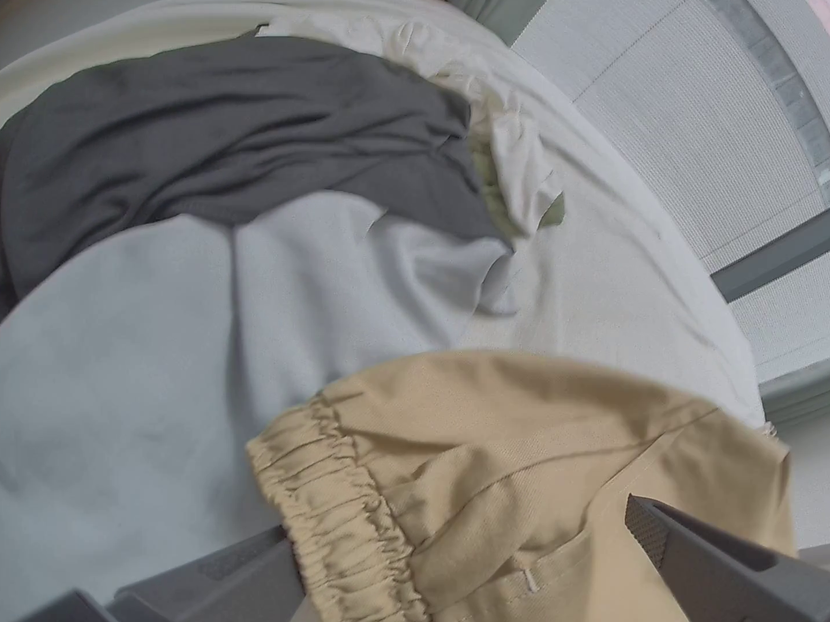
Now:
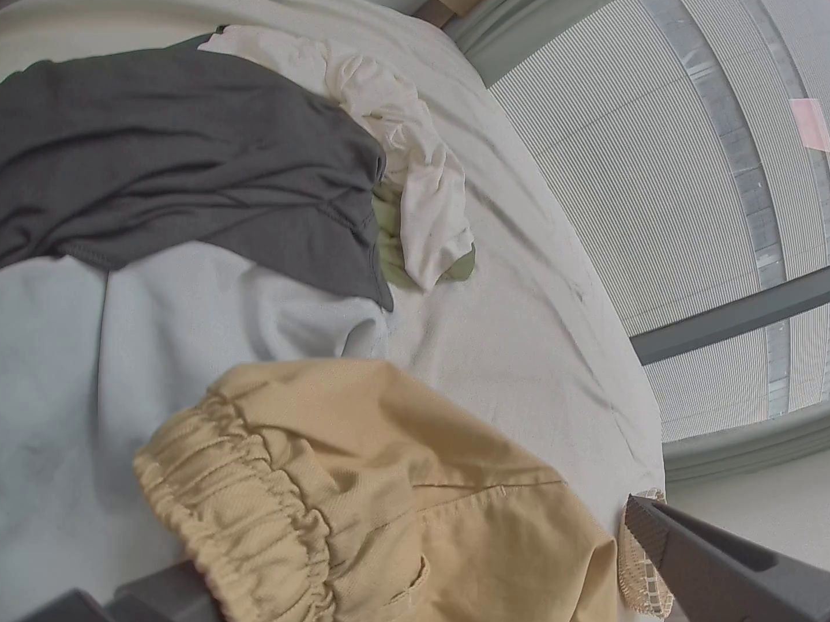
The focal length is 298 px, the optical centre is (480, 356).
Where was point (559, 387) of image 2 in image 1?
[664, 324]
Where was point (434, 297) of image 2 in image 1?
[539, 241]
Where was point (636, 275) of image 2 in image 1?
[703, 209]
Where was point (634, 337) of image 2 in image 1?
[713, 274]
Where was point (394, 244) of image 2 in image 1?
[494, 192]
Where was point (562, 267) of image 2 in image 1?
[635, 208]
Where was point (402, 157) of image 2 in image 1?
[480, 107]
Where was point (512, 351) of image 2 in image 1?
[618, 290]
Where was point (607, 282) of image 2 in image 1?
[674, 221]
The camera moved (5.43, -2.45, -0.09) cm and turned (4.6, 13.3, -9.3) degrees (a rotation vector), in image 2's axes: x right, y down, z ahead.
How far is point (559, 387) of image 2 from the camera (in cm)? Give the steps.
Same point in image 1: (664, 324)
Lens distortion: too large to triangulate
Depth ~ 46.2 cm
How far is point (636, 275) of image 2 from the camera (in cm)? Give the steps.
Same point in image 1: (703, 209)
Lens distortion: too large to triangulate
Depth ~ 122.6 cm
